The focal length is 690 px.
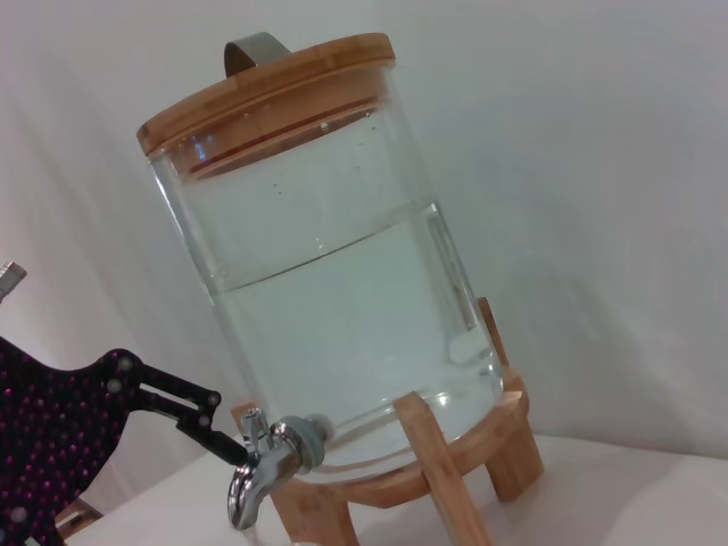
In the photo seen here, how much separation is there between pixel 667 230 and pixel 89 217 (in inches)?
39.54

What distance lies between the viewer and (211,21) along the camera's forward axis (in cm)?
72.1

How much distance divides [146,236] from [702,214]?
83.0cm

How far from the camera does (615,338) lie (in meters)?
0.51

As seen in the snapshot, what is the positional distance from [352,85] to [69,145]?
91.5 cm

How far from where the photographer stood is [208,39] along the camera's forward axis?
73.8 centimetres

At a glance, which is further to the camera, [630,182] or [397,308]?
[630,182]

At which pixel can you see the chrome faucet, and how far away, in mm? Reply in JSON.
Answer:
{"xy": [255, 479], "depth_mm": 380}

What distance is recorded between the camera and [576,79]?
451mm

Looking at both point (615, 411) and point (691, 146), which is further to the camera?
point (615, 411)

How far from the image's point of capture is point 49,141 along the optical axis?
119.6cm

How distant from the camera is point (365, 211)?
376 mm

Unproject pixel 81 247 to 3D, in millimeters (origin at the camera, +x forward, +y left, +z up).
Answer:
(1264, 530, 54)

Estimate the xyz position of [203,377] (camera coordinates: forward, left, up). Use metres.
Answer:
(1.102, 0.270, -0.160)

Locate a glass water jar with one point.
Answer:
(331, 295)

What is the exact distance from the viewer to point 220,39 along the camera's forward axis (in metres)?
0.72

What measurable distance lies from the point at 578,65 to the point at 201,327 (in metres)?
0.73

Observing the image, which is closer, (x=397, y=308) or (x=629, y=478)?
(x=397, y=308)

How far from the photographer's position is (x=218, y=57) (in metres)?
0.73
